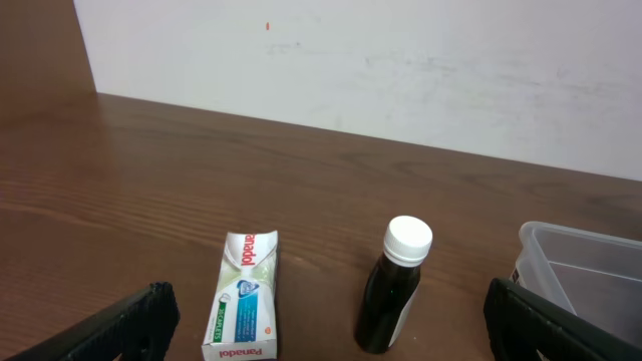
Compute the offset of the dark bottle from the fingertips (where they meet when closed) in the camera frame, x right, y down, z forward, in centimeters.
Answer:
[4.8, 3.4, 12.5]
